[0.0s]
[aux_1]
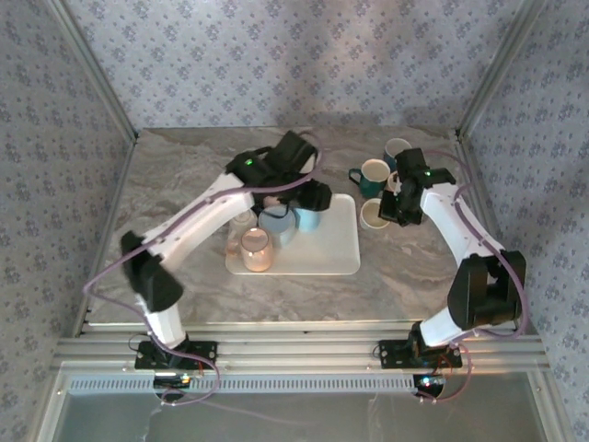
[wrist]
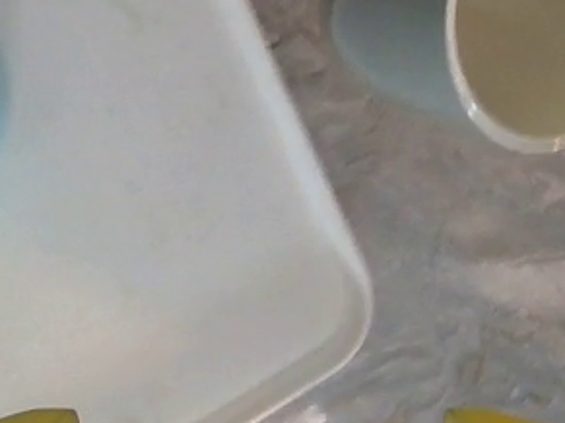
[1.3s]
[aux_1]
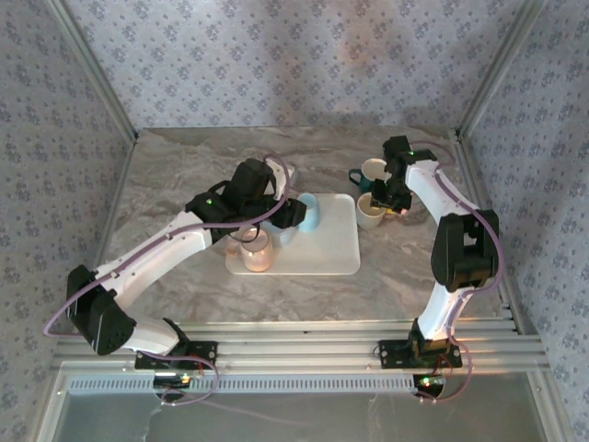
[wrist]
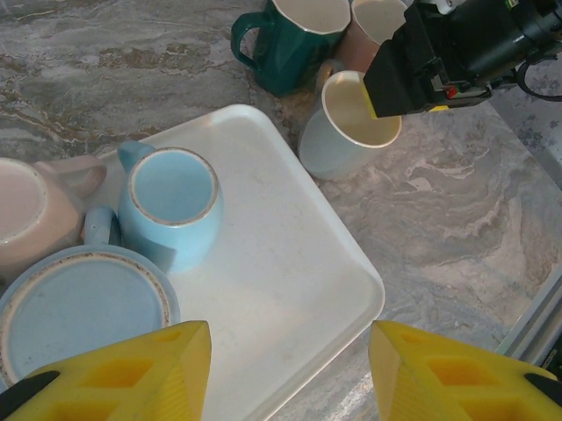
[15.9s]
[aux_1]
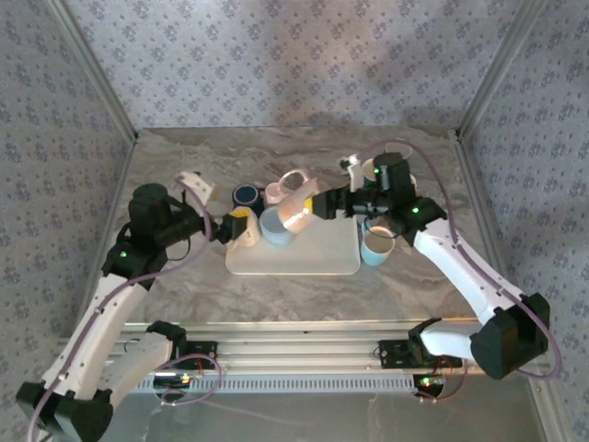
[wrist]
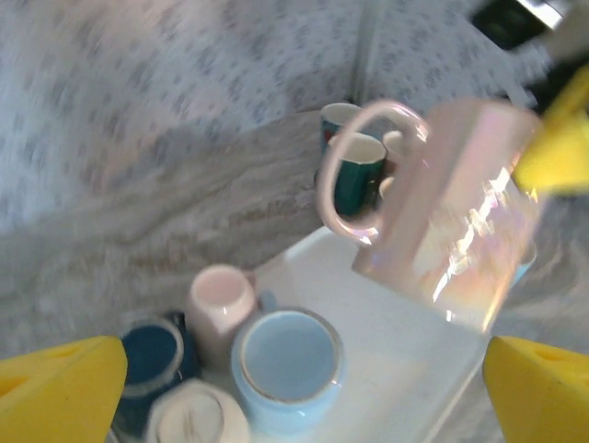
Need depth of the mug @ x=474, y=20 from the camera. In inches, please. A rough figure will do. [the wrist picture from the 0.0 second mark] Approximately 11 in.
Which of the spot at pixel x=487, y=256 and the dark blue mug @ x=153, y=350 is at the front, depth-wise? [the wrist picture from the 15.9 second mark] The spot at pixel x=487, y=256 sits closer.
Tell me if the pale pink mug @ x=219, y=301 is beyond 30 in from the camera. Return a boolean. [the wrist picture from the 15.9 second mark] false
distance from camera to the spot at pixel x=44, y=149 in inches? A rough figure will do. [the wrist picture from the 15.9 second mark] 20 in from the camera.
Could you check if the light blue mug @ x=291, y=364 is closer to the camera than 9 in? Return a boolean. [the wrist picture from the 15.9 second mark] false
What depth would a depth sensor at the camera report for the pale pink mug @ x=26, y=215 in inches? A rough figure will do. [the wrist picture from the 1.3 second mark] Looks like 8 in.
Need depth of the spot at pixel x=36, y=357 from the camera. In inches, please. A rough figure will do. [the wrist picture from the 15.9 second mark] The depth is 3 in.
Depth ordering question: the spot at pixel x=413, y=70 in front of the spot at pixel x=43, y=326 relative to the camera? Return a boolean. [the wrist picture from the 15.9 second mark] false
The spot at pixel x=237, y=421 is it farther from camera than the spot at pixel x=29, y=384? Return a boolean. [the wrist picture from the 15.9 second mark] true
